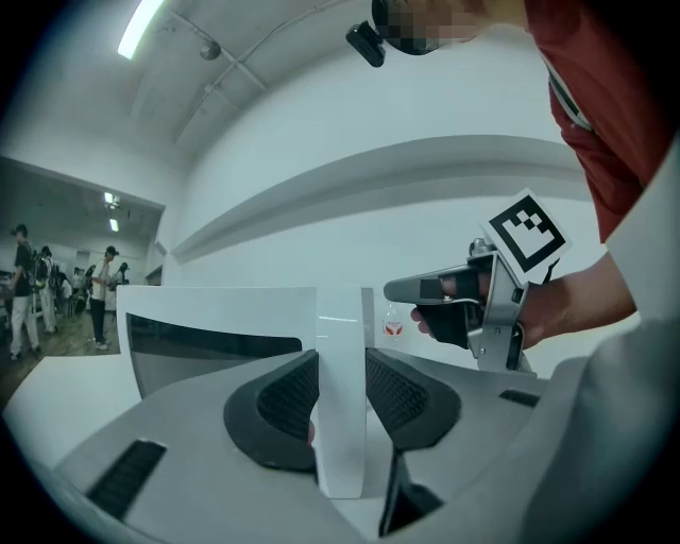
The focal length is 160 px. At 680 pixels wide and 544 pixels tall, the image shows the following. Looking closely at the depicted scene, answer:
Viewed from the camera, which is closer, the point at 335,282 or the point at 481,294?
the point at 481,294

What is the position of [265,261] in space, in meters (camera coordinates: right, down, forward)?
(-0.436, -0.054, 0.866)

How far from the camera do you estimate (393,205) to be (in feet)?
2.00

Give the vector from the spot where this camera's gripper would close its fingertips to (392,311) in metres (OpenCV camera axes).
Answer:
(0.161, 0.081, 0.400)

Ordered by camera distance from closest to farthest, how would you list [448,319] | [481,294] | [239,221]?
[481,294], [448,319], [239,221]

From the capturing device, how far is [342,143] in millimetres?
544

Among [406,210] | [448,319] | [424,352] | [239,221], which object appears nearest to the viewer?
[448,319]

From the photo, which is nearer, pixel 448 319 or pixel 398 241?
pixel 448 319

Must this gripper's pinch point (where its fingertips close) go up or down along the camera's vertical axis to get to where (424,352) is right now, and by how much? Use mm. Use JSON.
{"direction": "down", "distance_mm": 239}

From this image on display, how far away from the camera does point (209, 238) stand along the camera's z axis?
1184 mm

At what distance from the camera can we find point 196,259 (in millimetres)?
1334

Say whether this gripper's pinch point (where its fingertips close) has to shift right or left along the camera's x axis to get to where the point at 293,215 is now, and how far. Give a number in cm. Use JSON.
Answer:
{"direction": "left", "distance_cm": 26.3}

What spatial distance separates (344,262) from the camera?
67.1 centimetres

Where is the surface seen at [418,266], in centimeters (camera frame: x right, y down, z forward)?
(27.9, -1.9, 55.4)

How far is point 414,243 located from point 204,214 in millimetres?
1480

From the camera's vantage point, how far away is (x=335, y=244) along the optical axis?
69.7 cm

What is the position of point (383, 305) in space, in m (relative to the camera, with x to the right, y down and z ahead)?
(0.145, 0.120, 0.544)

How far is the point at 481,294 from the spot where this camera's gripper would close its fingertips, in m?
0.14

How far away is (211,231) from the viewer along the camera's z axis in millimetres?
1062

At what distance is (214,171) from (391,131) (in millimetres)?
1536

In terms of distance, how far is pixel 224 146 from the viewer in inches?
44.12

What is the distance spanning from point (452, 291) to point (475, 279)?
1.08 inches

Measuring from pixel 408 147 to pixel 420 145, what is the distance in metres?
0.04

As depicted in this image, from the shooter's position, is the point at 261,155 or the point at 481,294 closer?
the point at 481,294

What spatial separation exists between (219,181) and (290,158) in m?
0.81

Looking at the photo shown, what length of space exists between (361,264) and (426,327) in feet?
1.52

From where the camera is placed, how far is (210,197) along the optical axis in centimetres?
100.8
